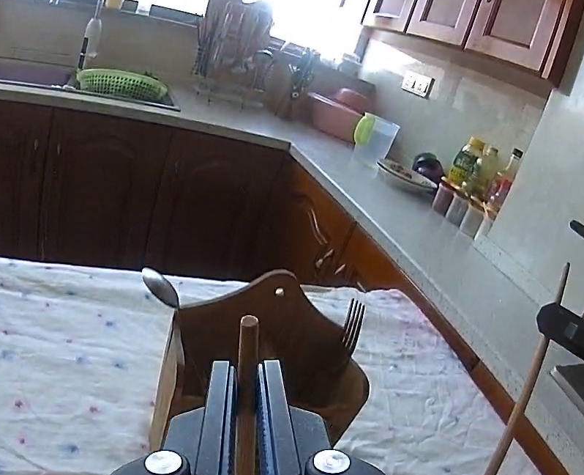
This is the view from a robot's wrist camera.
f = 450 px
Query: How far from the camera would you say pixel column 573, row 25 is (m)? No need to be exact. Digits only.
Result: 0.82
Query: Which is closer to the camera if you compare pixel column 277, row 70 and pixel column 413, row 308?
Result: pixel column 413, row 308
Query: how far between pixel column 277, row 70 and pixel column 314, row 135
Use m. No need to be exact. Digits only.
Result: 0.30
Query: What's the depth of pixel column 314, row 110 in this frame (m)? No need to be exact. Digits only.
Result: 1.75
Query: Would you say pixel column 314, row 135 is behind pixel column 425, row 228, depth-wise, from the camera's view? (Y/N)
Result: Y
